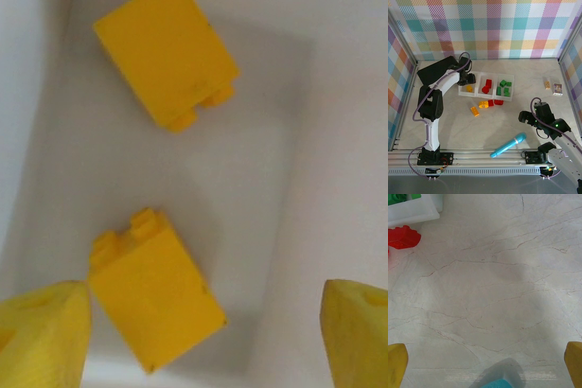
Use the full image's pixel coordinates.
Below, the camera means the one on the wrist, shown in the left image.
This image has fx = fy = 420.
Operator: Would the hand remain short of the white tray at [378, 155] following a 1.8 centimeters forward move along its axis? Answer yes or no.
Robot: yes
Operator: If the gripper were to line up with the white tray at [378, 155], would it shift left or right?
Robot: right
